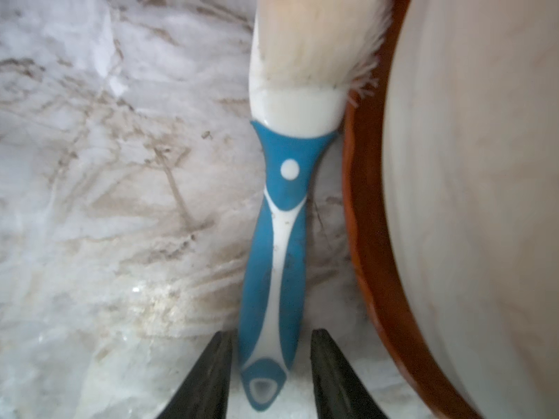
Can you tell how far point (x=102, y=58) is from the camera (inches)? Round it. approx. 3 inches
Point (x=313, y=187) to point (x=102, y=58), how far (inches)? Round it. approx. 4 inches
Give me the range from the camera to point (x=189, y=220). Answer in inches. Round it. approx. 4 inches
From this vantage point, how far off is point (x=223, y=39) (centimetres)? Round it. approx. 9 centimetres
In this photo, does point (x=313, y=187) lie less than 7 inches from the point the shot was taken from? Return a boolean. true
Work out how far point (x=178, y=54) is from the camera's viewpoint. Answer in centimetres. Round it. approx. 9 centimetres
